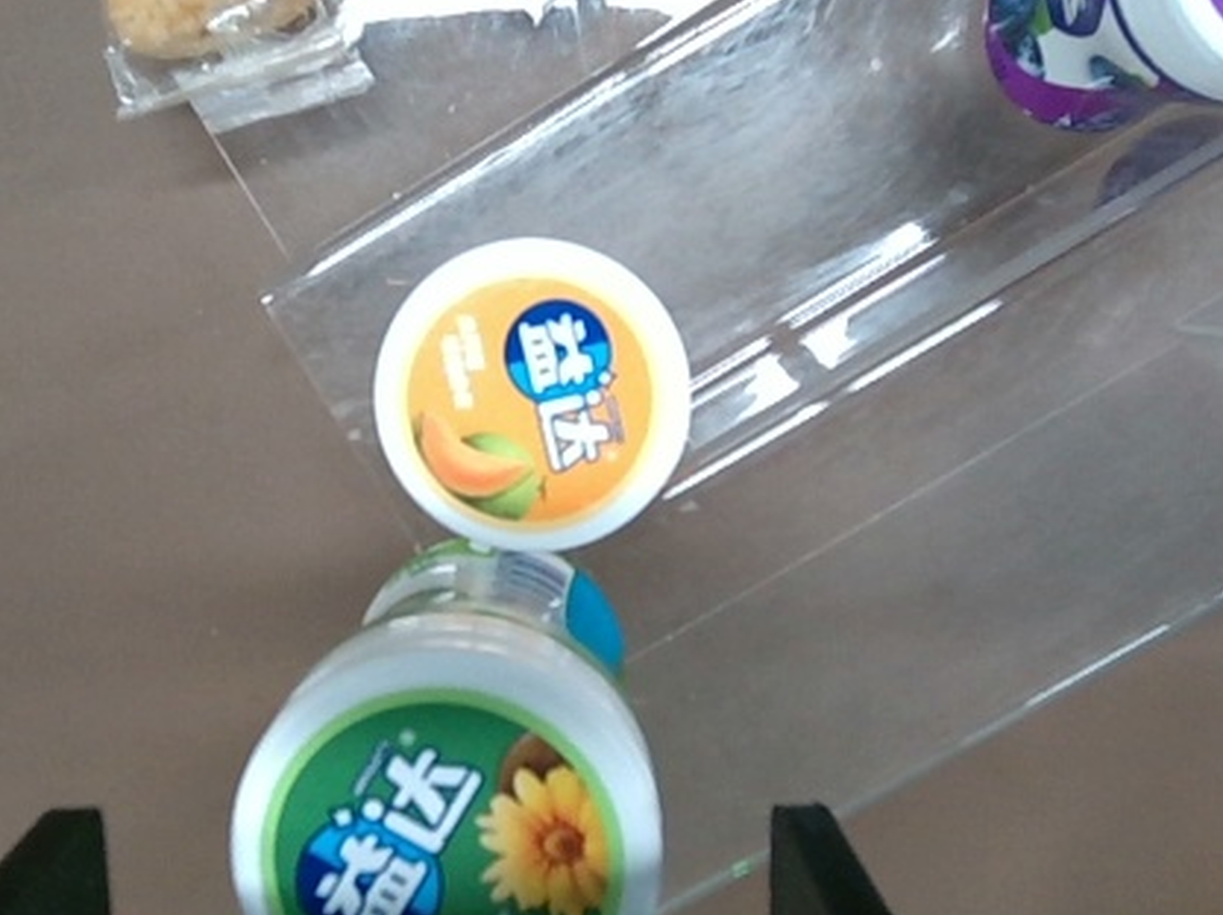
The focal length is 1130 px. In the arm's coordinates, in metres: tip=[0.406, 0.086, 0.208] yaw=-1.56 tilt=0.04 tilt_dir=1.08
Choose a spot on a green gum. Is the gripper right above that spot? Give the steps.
Green gum: at (447, 866)
Going straight down, the gripper lands at: (449, 818)
Offset right in the picture ≈ 0.001 m
Offset up in the picture ≈ 0.000 m
Picture right, in the arm's axes = (cos(yaw), sin(yaw)) = (cos(-1.56), sin(-1.56)) = (0.011, -1.000)
Picture up, in the arm's axes = (-sin(yaw), cos(yaw)) = (1.000, 0.011)
Move = offset right × picture right + offset up × picture up = 0.001 × (0.011, -1.000) + 0.000 × (1.000, 0.011) = (0.000, -0.001) m
Goal = tip + move = (0.406, 0.086) + (0.000, -0.001) = (0.406, 0.085) m
Length of the move = √(0.000² + (-0.001)²) = 0.001 m
Lined up (within 0.02 m)? 0.001 < 0.02, so yes
